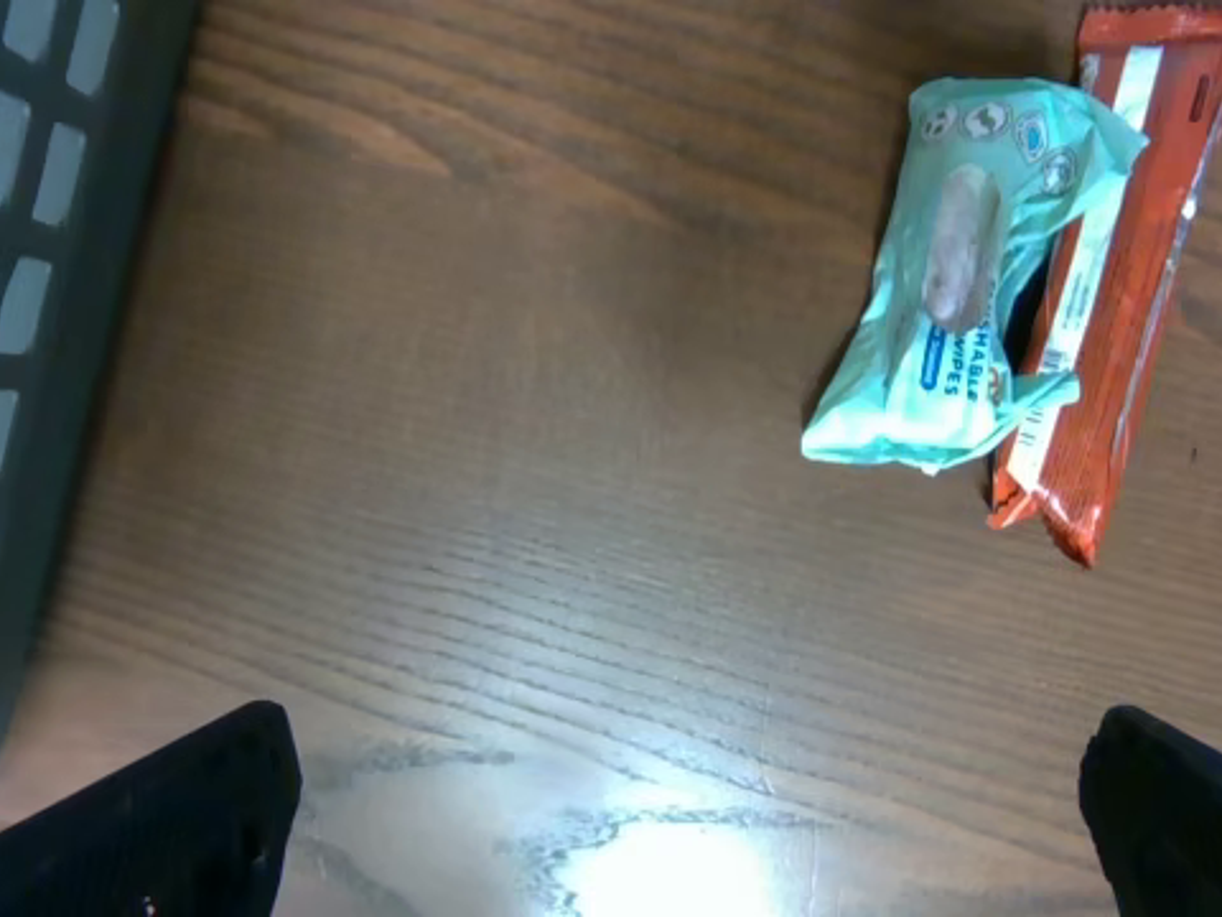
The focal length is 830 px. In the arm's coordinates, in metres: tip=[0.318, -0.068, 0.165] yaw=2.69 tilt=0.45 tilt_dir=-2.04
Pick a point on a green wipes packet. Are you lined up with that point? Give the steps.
Green wipes packet: pixel (1019, 156)
Spot straight below the gripper: (674, 558)
Error right in the image ≈ 0.092 m
Error up in the image ≈ 0.116 m
Image right, in the arm's axes = (cos(yaw), sin(yaw)) = (cos(2.69), sin(2.69)) = (-0.900, 0.436)
Image up, in the arm's axes = (-sin(yaw), cos(yaw)) = (-0.436, -0.900)
Move = error right · image right + error up · image up = 0.092 · (-0.900, 0.436) + 0.116 · (-0.436, -0.900) = (-0.133, -0.064) m
New position = tip + move = (0.318, -0.068) + (-0.133, -0.064) = (0.185, -0.132) m
Distance to move = √((-0.133)² + (-0.064)²) = 0.148 m
Lined up (within 0.02 m)? 0.148 ≥ 0.02, so no
